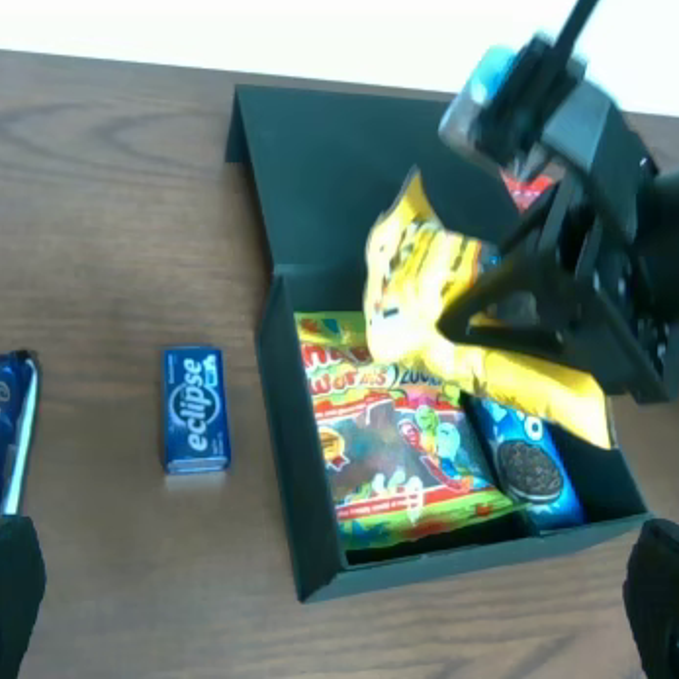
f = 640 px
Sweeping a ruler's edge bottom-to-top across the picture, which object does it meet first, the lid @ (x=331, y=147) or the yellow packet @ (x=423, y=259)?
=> the yellow packet
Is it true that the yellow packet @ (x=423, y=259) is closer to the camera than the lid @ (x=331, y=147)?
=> yes
